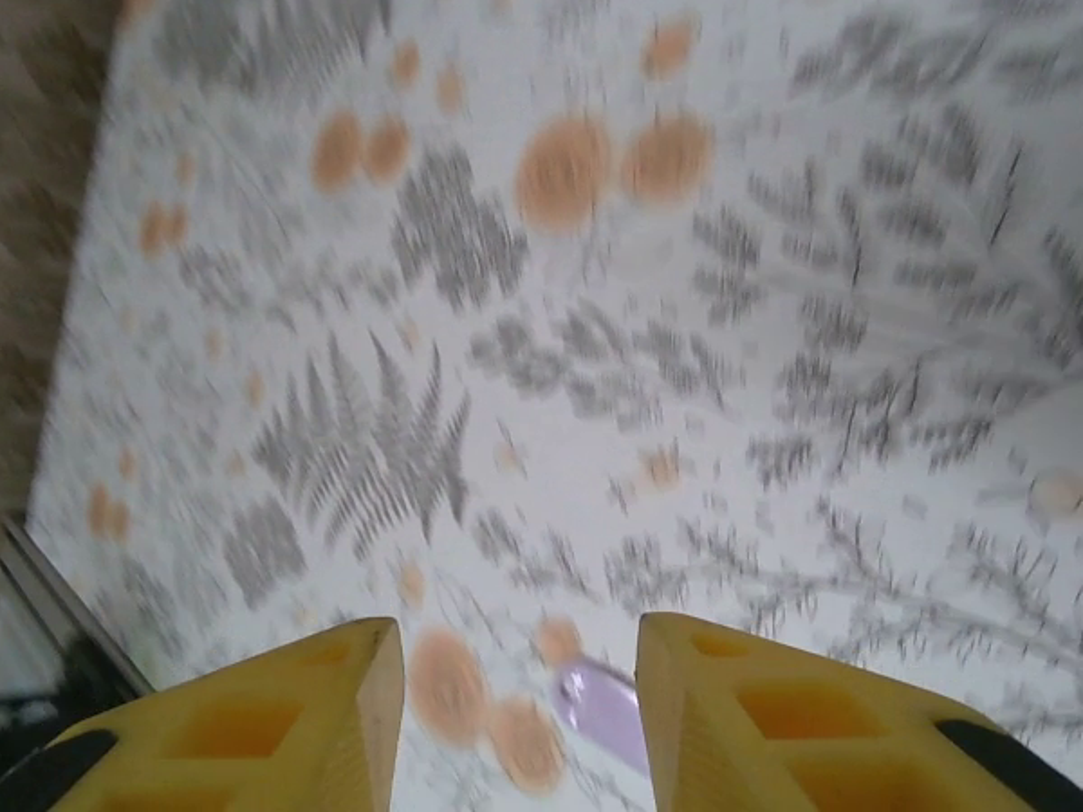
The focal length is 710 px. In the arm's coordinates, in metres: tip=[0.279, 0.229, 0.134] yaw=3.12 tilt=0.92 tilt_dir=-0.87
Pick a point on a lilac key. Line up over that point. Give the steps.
Lilac key: pixel (596, 699)
Going straight down, the gripper lands at: (819, 581)
Error right in the image ~ -0.073 m
Error up in the image ~ -0.039 m
Image right, in the arm's axes = (cos(yaw), sin(yaw)) = (cos(3.12), sin(3.12)) = (-1.000, 0.022)
Image up, in the arm's axes = (-sin(yaw), cos(yaw)) = (-0.022, -1.000)
Move = error right * image right + error up * image up = -0.073 * (-1.000, 0.022) + (-0.039) * (-0.022, -1.000) = (0.074, 0.037) m
Target = tip + move = (0.279, 0.229) + (0.074, 0.037) = (0.353, 0.266) m
Length of the move = sqrt(0.074**2 + 0.037**2) = 0.083 m
Lined up to begin with (within 0.02 m)? 0.083 >= 0.02, so no
